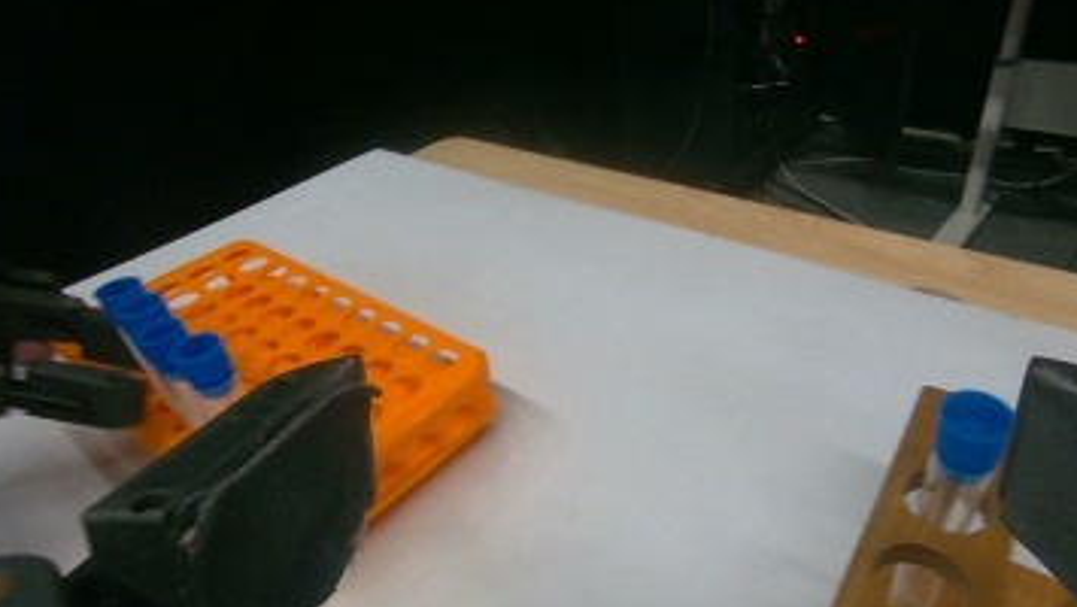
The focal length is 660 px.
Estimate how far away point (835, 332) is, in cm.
37.8
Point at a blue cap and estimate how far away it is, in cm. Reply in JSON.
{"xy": [975, 429], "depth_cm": 15.0}
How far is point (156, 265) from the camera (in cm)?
52.2
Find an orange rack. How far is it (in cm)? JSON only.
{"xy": [289, 317], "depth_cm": 35.9}
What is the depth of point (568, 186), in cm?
61.2
